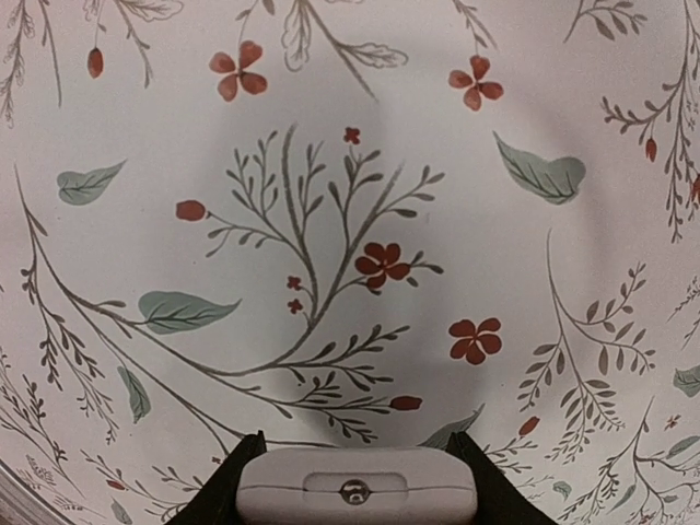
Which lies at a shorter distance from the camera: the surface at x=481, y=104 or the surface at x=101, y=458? Between the surface at x=481, y=104 and the surface at x=101, y=458, the one more in the foreground is the surface at x=481, y=104.
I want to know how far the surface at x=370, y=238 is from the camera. The depth of the surface at x=370, y=238 is 3.5 inches.
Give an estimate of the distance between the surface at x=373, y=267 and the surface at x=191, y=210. As the crow flies, the surface at x=373, y=267 to the surface at x=191, y=210 is 1.9 inches.
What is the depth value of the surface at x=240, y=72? The z-distance from the camera to the surface at x=240, y=72 is 3.0 inches.
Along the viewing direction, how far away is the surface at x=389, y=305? The camera sees the surface at x=389, y=305 at a depth of 3.8 inches.
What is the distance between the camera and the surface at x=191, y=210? The surface at x=191, y=210 appears at a camera distance of 3.4 inches.
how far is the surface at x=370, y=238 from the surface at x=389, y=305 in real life Measured point to point, the surface at x=389, y=305 and the surface at x=370, y=238 are 0.7 inches apart.
